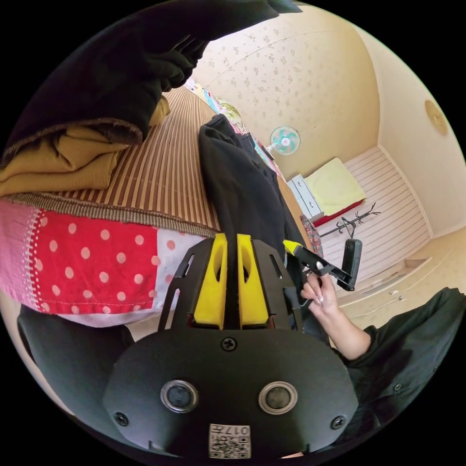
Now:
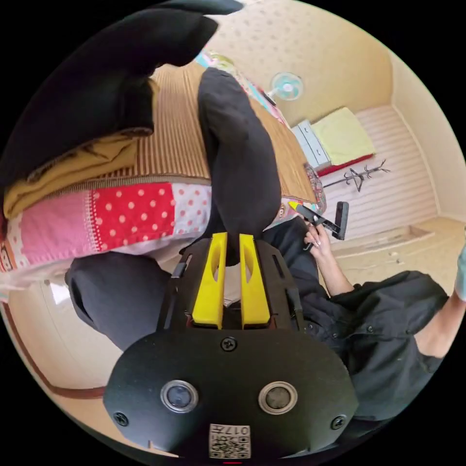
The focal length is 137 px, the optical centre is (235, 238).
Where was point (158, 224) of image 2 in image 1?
[127, 291]
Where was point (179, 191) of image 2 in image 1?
[167, 244]
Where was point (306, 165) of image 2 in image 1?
[301, 217]
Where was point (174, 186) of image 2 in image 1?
[161, 234]
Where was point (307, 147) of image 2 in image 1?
[300, 200]
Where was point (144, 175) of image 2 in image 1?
[118, 207]
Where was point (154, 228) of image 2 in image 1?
[121, 297]
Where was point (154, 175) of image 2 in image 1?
[132, 210]
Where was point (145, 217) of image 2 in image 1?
[108, 276]
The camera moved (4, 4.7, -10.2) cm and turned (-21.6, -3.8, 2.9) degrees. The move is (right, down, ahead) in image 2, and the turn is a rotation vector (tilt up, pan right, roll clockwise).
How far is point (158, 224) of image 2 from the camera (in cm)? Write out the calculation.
Match in image 1: (127, 291)
Lens distortion: too large to triangulate
Depth by eye ≈ 25.3 cm
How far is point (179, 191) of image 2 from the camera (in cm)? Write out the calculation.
Match in image 1: (167, 244)
Lens distortion: too large to triangulate
Depth by eye ≈ 27.1 cm
